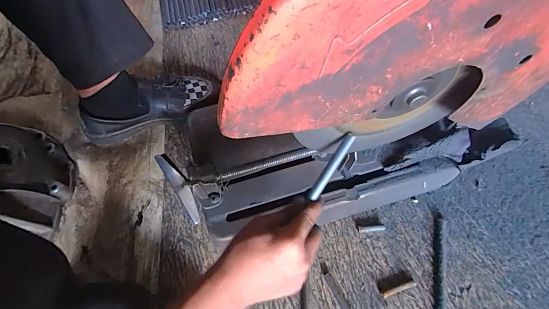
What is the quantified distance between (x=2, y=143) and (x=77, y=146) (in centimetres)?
11.9

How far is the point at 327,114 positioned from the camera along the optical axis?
9.62 inches

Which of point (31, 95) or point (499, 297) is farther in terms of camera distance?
point (31, 95)

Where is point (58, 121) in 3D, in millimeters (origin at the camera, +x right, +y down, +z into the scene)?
(-455, -71, 639)

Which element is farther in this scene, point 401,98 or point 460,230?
point 460,230

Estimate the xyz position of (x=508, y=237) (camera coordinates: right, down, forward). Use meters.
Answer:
(0.397, 0.141, 0.513)

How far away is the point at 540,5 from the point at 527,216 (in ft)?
1.521

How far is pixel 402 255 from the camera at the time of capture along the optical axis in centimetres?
50.7

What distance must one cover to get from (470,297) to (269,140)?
406 millimetres

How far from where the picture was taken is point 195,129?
539mm

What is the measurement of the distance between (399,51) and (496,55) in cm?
10.1

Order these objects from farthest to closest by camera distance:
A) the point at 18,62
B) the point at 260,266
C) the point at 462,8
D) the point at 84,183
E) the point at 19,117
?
the point at 18,62 > the point at 19,117 > the point at 84,183 > the point at 260,266 > the point at 462,8

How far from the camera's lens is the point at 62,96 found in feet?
2.180

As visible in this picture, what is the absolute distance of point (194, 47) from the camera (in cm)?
73.0

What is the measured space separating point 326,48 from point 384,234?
1.386ft

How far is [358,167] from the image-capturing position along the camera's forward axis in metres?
0.503

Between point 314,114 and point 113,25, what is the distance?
14.91 inches

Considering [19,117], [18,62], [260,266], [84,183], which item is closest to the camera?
[260,266]

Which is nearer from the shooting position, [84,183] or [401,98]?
[401,98]

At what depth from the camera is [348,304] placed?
0.475m

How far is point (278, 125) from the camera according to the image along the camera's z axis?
0.794 ft

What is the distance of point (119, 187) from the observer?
55.2 cm

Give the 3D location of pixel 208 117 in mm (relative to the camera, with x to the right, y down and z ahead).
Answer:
(-120, -66, 550)
